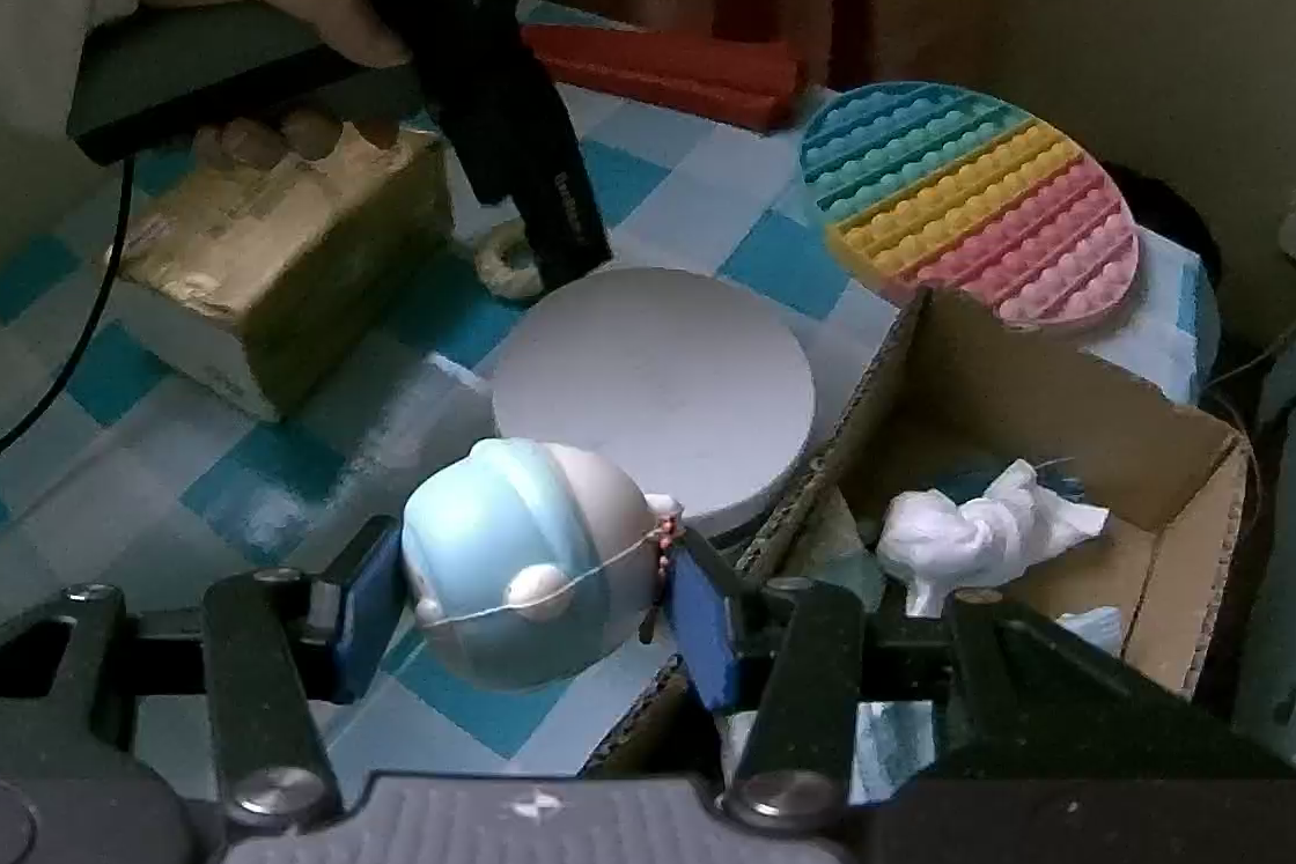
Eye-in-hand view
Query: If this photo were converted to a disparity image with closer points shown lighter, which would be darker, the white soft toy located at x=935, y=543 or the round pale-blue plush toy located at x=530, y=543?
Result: the white soft toy
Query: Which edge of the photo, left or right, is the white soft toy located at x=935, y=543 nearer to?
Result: right
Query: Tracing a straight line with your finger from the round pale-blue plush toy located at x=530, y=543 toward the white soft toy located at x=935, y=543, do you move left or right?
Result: right
